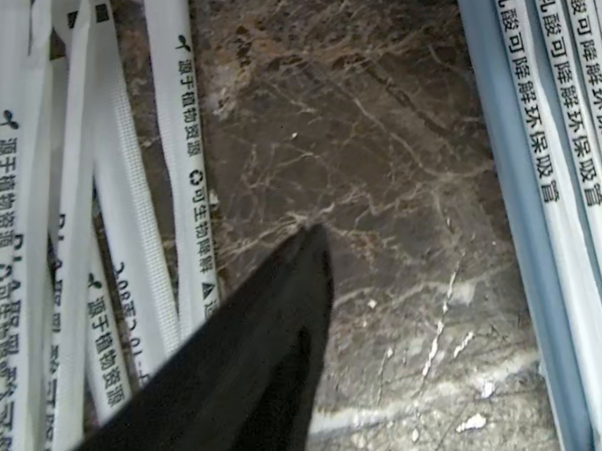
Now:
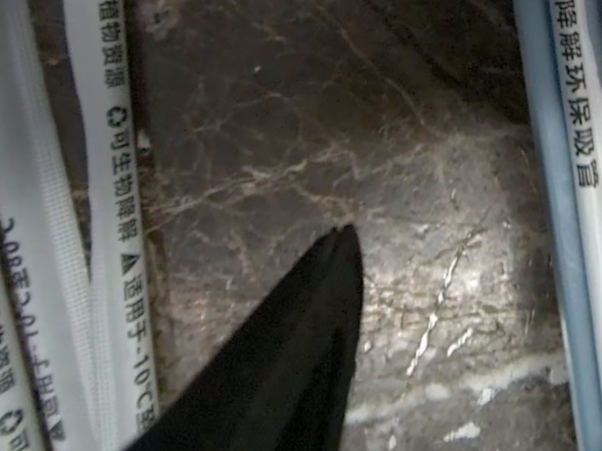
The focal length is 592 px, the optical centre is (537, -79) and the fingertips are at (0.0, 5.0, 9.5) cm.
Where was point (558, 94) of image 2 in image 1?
[522, 130]
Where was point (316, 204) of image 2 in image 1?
[343, 238]
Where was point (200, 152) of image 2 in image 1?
[255, 203]
